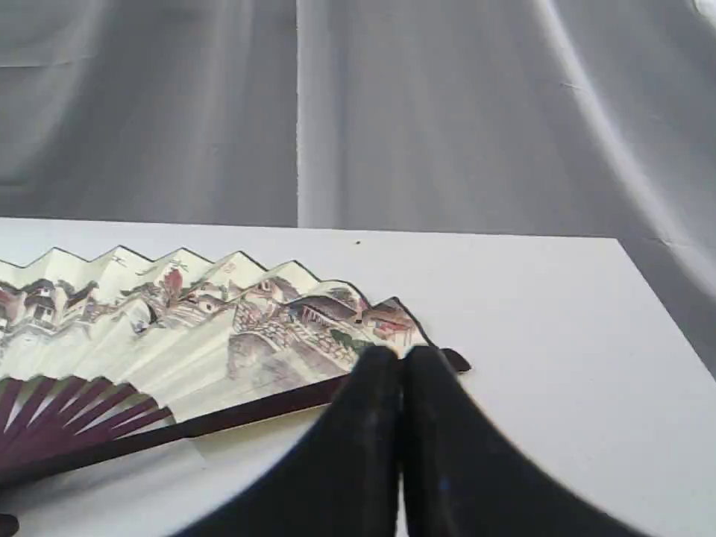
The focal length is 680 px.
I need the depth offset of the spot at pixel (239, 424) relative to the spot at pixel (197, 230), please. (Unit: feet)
-0.9
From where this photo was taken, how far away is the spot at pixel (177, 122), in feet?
4.7
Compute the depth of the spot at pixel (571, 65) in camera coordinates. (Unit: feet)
4.4
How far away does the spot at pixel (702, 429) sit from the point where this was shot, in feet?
1.4
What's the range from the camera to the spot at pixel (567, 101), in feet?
4.4
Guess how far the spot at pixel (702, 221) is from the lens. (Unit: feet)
4.7
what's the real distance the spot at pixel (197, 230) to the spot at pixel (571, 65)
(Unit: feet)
3.1
